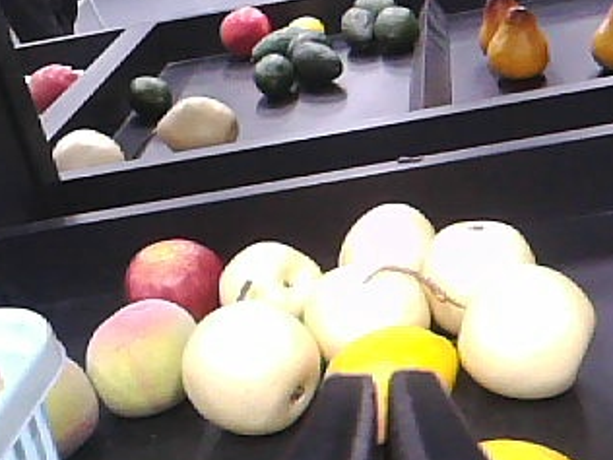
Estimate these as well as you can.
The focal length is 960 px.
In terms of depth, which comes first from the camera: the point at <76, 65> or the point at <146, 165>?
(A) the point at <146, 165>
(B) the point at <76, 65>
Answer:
A
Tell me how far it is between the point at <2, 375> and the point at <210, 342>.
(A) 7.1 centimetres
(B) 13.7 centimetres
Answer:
B
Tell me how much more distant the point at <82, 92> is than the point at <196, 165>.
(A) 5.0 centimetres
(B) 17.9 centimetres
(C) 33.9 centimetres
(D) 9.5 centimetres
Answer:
C
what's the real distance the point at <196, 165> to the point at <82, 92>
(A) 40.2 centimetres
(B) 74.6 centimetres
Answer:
A
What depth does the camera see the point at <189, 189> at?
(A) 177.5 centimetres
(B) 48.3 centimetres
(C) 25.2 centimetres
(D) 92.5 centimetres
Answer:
D
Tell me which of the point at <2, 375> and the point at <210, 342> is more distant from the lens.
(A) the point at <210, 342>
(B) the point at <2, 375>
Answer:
A
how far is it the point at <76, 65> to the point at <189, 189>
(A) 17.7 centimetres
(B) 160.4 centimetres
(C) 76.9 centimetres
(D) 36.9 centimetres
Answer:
C
